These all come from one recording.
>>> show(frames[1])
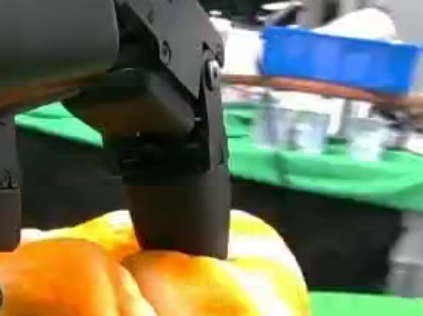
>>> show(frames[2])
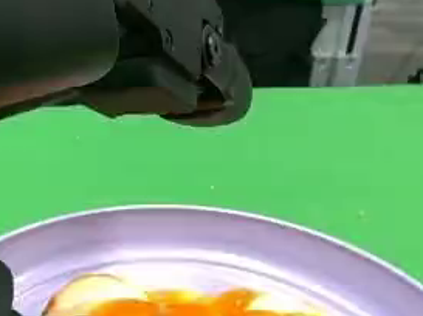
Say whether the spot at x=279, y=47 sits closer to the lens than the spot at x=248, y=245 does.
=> No.
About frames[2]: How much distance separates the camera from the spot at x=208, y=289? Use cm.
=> 24
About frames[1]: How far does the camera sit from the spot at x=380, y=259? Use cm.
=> 91
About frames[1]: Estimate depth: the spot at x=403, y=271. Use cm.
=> 93
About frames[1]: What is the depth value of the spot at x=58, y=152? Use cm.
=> 76
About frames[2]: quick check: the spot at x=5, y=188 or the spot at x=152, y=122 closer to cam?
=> spot at x=5, y=188
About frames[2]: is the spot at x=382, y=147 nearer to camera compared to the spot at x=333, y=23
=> Yes.
